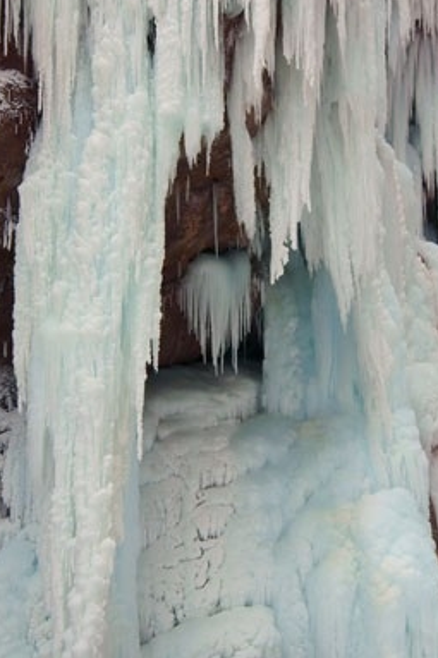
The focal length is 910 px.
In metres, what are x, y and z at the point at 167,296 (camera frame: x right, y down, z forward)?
(-0.38, -0.25, 6.80)

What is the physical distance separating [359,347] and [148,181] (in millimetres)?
2414

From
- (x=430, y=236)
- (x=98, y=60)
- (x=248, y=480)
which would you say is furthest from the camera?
(x=430, y=236)

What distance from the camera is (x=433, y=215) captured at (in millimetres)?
9631

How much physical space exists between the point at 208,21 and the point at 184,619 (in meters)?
3.96

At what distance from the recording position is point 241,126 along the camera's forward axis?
5.84m

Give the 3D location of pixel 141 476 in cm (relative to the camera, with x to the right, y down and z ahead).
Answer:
(-56, 107, 675)

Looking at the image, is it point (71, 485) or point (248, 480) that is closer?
point (71, 485)

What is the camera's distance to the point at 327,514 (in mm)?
6698

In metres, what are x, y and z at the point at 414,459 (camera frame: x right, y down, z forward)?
(1.45, 0.96, 6.73)

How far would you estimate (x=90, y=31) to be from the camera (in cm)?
546

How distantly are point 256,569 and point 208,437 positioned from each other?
1.10 m

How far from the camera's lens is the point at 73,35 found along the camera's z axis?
5356mm

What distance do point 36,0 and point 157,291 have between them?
187 centimetres

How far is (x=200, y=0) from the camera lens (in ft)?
17.7

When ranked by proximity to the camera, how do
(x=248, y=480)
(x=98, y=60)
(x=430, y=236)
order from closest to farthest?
(x=98, y=60) < (x=248, y=480) < (x=430, y=236)

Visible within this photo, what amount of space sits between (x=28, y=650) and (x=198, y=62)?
12.4ft

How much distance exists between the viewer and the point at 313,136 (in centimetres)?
648

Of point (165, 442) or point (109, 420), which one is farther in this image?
point (165, 442)

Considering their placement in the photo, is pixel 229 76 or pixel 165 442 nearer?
pixel 229 76

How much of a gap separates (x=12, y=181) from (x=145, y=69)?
1052 millimetres

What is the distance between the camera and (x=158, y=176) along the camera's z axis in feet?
17.8

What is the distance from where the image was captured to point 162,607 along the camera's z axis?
20.9 feet
